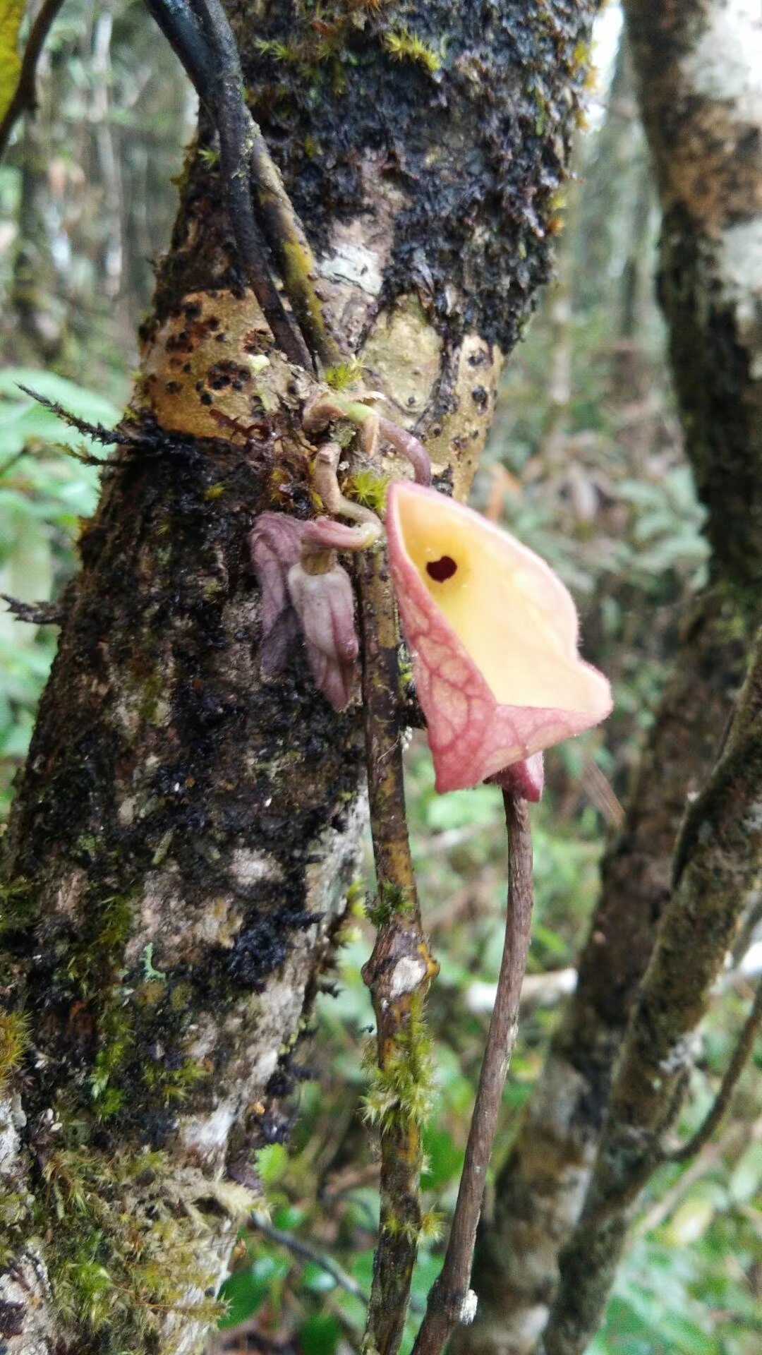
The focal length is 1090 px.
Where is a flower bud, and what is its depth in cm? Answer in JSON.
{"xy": [274, 584], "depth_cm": 21.7}
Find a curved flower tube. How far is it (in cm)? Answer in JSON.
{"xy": [487, 643], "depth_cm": 20.8}
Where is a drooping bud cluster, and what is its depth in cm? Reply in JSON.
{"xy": [310, 598], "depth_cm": 21.5}
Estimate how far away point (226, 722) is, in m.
0.229
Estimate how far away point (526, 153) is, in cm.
25.2
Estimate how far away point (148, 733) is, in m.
0.231
